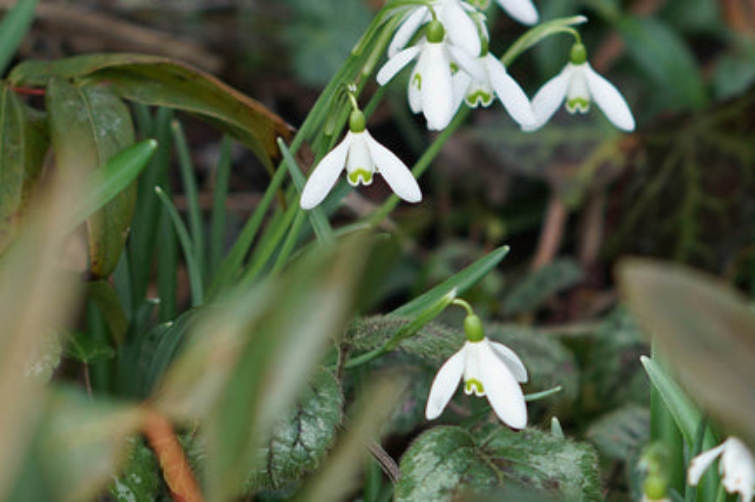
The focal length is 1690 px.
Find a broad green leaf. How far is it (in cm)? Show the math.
Position in the image: (168, 93)
Edges: (18, 65), (290, 128)
Apparent size = √((290 - 18)² + (128 - 65)²) = 279 px
Actual size ≈ 8.1 cm
Depth = focal length × actual size / apparent size = 1690 × 8.1 / 279 = 49.1 cm
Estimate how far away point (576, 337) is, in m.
0.658
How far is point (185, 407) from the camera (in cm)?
32.1
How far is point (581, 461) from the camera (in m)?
0.444
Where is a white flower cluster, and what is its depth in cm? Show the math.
Position in the image: (461, 77)
Edges: (300, 199), (576, 35)
Apparent size = √((576 - 300)² + (199 - 35)²) = 321 px
Actual size ≈ 8.6 cm
Depth = focal length × actual size / apparent size = 1690 × 8.6 / 321 = 45.3 cm
